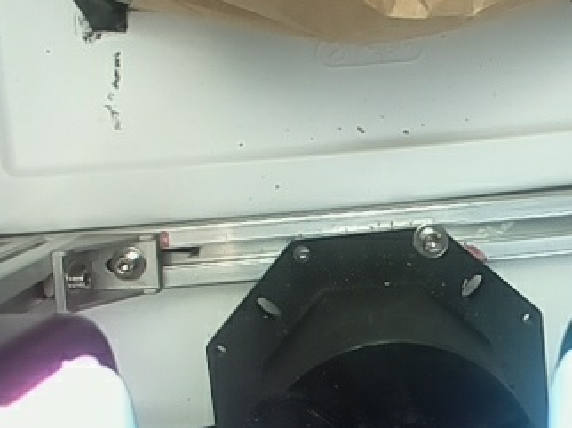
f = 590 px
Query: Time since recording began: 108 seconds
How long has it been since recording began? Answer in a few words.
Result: 108 seconds
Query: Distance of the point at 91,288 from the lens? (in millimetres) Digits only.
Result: 278
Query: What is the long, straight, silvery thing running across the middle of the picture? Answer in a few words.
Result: A metal rail
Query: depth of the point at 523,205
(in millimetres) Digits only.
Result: 256
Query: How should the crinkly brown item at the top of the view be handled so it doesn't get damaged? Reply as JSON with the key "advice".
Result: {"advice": "Grip it gently and lift it slowly, since thin crinkled material can tear or crush easily."}
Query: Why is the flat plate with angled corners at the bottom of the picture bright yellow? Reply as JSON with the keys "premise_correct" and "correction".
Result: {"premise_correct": false, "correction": "The plate with angled corners is black, not bright yellow."}
